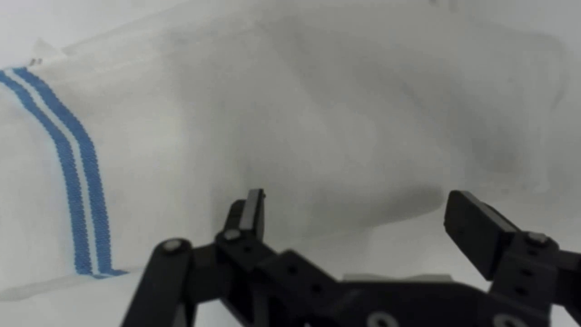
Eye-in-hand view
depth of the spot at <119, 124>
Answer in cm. 20.4 cm
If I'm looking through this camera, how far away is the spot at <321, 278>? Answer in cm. 8.9 cm
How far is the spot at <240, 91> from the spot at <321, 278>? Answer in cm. 13.0 cm
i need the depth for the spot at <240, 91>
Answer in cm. 19.0 cm
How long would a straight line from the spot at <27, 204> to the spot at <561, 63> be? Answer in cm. 33.9 cm
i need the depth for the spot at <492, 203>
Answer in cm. 19.6 cm
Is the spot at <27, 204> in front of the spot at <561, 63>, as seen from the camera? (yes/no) No
